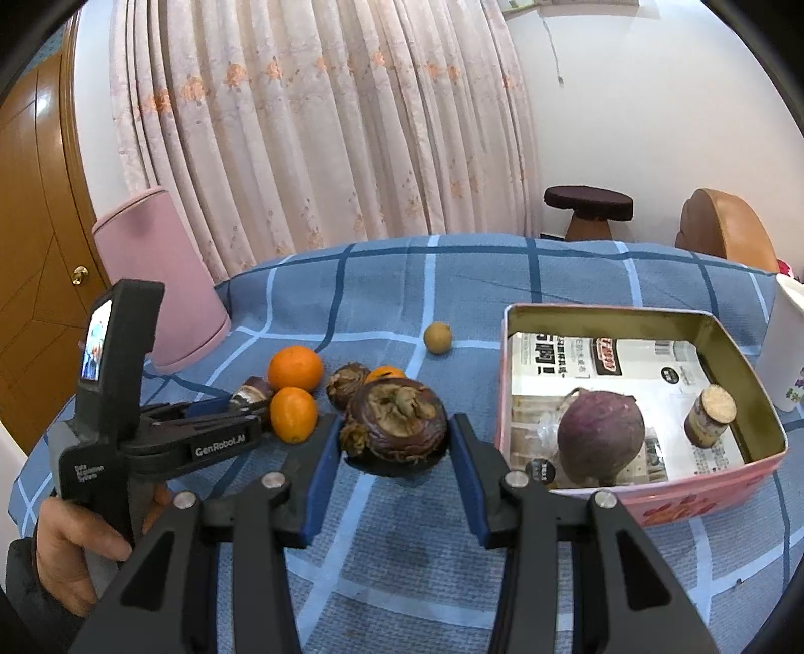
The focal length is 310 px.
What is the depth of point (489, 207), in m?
1.743
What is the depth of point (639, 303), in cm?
21.9
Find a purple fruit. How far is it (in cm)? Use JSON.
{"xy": [601, 430], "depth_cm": 11.7}
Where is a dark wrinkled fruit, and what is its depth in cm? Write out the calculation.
Pixel: (395, 430)
Edges: (342, 427), (446, 427)
Span in pixels = 446 − 342 = 104 px
Physical span ≈ 3.8 cm
Distance = focal length × physical span / span in pixels = 310 × 3.8 / 104 = 11.3 cm
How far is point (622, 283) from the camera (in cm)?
22.9
